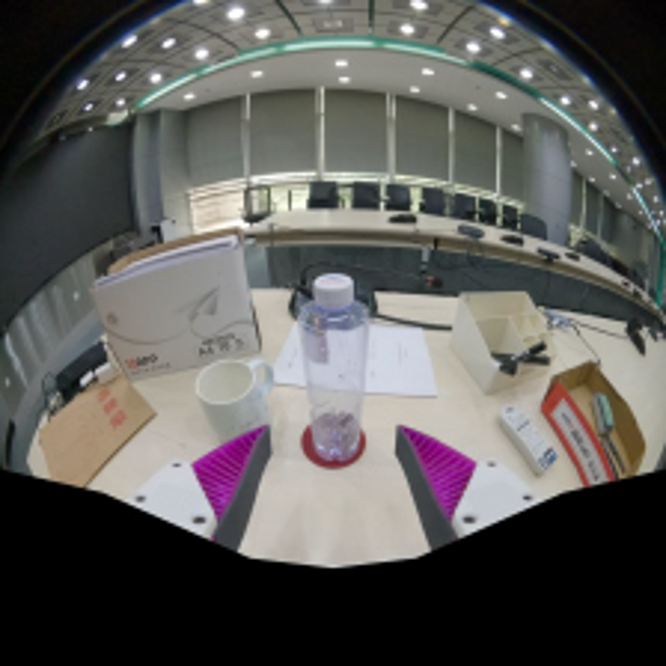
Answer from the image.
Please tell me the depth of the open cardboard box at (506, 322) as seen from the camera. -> ~450 mm
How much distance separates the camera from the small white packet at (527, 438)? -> ~287 mm
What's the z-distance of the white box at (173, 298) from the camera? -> ~375 mm
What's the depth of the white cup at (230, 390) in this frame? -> ~351 mm
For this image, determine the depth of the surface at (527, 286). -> ~1691 mm
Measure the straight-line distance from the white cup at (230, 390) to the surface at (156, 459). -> ~174 mm
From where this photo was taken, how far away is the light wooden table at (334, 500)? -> ~267 mm
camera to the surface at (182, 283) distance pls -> ~368 mm
